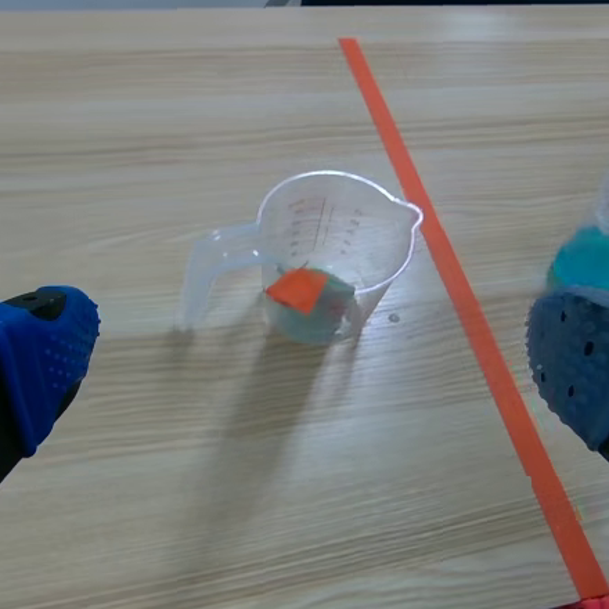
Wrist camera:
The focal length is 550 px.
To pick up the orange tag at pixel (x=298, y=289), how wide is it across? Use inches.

0.9 inches

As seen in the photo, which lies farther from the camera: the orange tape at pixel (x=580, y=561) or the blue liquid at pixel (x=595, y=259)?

The blue liquid

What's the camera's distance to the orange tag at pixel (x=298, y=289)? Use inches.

11.9 inches

